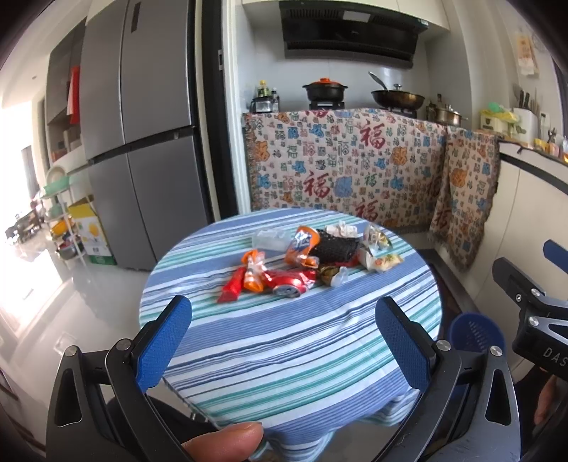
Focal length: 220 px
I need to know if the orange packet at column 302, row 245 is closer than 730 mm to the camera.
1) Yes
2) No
1
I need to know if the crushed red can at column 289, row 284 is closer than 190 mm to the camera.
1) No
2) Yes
1
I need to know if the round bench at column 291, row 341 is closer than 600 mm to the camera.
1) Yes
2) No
1
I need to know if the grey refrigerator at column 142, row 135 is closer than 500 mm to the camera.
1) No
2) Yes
1
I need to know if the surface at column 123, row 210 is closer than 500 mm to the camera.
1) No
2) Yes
1
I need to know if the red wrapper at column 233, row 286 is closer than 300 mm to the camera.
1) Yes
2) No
2
